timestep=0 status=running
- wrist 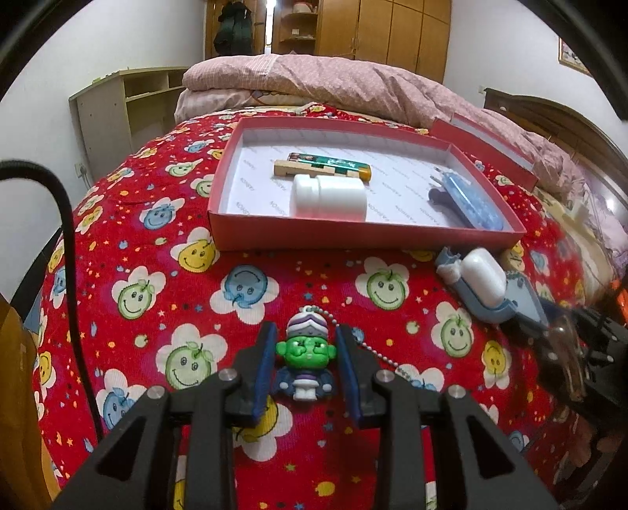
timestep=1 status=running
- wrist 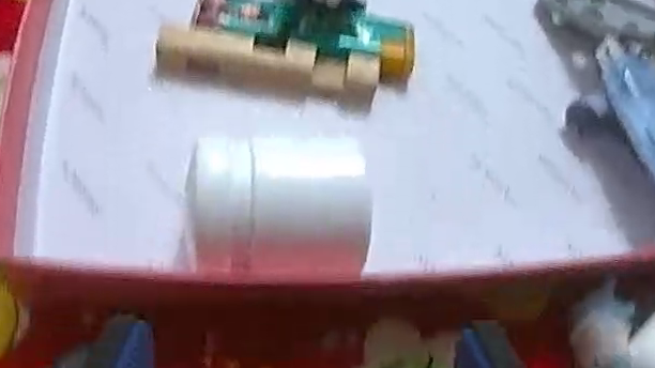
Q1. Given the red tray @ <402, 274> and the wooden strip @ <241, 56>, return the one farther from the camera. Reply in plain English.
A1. the wooden strip

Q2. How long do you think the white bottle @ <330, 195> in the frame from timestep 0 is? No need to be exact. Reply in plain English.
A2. It's 4 cm long.

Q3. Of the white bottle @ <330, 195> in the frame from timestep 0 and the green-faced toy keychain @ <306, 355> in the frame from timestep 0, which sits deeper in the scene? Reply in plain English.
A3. The white bottle is farther.

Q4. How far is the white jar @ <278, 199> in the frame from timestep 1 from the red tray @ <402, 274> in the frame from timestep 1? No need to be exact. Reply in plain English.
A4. The distance is about 3 cm.

